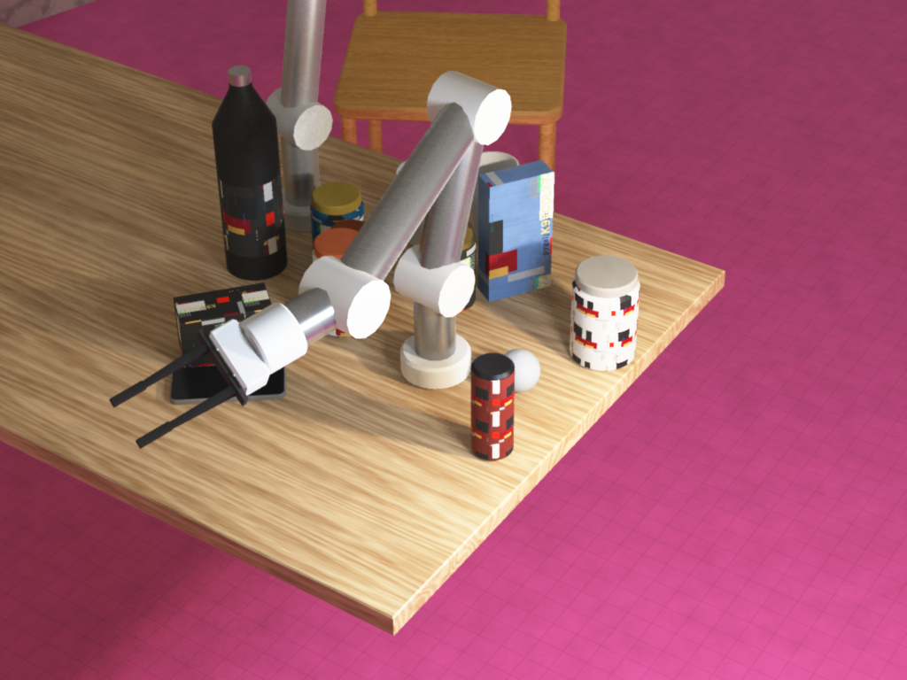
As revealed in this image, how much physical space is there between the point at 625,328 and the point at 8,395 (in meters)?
0.809

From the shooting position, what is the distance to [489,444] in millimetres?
2114

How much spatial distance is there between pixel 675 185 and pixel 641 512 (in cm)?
110.7

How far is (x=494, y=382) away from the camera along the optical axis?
2056 millimetres

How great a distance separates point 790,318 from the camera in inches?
137.55

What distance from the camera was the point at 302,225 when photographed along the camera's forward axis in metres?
2.541

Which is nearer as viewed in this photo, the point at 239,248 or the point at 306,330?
the point at 306,330

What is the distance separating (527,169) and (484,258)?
0.140 meters

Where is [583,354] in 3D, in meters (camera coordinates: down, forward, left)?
(0.019, 2.266, -0.171)

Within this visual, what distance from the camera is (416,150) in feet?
6.688

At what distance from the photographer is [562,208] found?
3834 mm

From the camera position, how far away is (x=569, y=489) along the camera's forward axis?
308.2cm

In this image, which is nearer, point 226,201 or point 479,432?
point 479,432

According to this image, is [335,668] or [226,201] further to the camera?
[335,668]

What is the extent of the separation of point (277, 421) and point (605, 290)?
45.0 cm

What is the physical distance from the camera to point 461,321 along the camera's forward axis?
7.774 feet

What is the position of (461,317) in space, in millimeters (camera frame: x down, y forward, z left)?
(-31, 2378, -10)
